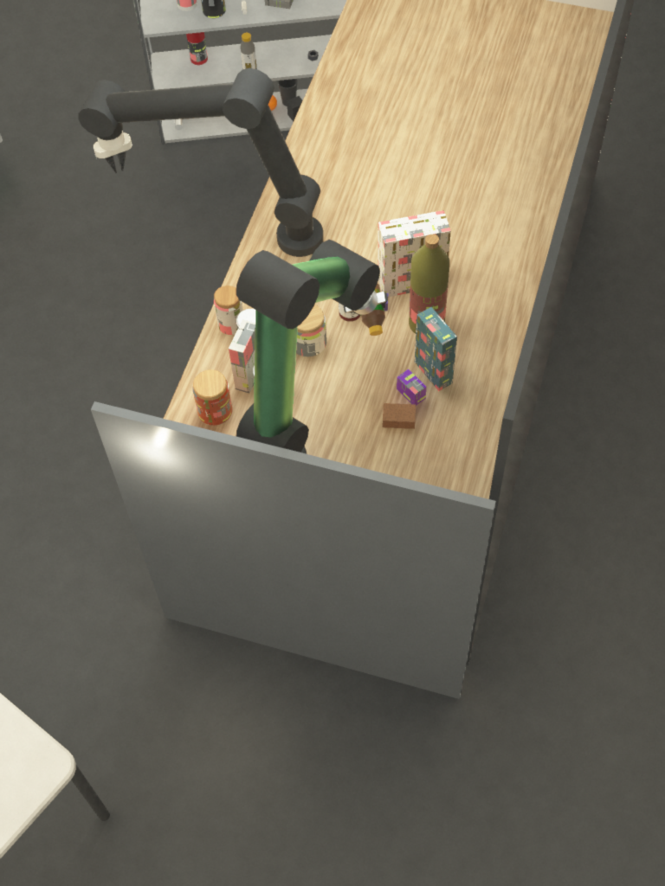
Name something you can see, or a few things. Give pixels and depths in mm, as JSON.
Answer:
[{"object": "jar", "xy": [212, 397], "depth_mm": 2788}, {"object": "bottle", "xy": [429, 280], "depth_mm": 2817}]

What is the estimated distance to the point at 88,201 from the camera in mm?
4157

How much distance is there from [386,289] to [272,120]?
1.627ft

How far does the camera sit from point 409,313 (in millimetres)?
3000

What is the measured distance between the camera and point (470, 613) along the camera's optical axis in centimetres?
275.2

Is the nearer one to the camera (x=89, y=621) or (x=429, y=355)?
(x=429, y=355)

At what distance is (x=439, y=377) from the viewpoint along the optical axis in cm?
287.3

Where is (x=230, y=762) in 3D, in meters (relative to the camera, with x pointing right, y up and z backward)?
(-0.259, -0.816, -3.154)

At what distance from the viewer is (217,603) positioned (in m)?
3.162

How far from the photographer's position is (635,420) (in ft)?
11.981

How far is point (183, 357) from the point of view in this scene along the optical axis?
3.813m

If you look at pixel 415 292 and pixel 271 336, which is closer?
pixel 271 336

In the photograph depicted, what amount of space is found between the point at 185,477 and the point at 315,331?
0.526 metres

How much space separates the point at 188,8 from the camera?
392.8 cm

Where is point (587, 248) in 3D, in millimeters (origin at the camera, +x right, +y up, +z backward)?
(823, 627, -3994)

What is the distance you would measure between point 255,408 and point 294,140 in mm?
1052

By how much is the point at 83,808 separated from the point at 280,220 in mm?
1550

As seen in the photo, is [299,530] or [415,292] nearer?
[299,530]
